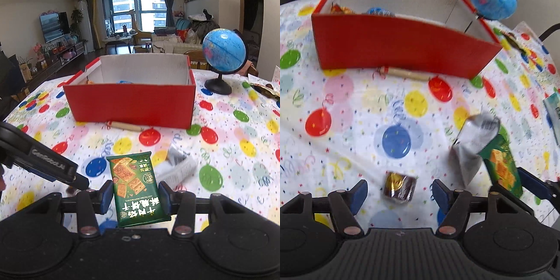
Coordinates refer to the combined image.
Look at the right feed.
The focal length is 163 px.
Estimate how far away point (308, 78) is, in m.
0.204
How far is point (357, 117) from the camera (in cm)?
20.6
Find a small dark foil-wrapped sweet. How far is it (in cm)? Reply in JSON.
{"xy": [398, 188], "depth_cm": 18.1}
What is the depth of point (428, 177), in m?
0.205
